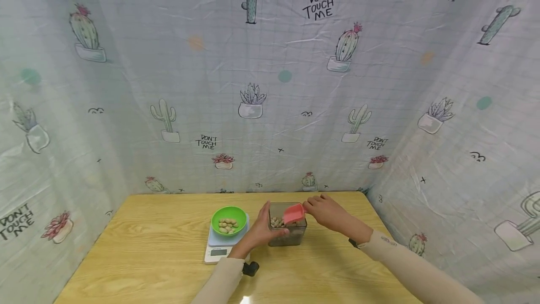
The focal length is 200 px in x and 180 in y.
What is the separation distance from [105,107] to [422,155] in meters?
1.01

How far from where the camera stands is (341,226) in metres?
0.49

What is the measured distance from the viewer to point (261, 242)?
543mm

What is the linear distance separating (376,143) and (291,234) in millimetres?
478

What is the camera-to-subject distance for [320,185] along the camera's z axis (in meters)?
0.88

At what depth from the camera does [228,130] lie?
2.155ft

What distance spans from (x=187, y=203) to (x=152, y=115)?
0.39m

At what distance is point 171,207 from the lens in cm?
76.2

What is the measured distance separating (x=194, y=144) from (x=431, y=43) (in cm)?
76.8

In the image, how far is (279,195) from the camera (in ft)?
2.90

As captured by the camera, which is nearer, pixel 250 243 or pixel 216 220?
pixel 250 243

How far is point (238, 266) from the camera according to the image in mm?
476

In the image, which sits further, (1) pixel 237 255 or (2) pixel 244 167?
(2) pixel 244 167

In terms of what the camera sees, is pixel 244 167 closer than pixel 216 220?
No

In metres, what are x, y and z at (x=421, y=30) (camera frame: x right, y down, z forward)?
(0.385, -0.350, 0.510)

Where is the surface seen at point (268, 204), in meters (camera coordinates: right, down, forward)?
(-0.011, 0.179, 0.630)

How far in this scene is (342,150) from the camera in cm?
75.8

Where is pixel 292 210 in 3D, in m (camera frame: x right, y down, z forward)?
(0.062, 0.194, 0.613)

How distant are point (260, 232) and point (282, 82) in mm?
471

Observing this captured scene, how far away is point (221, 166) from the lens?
760 mm

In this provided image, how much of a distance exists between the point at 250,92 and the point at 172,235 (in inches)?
22.95

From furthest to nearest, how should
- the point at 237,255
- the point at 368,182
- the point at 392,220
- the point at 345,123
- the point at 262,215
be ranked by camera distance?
the point at 368,182 > the point at 392,220 > the point at 345,123 > the point at 262,215 > the point at 237,255

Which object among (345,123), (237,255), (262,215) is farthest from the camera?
(345,123)
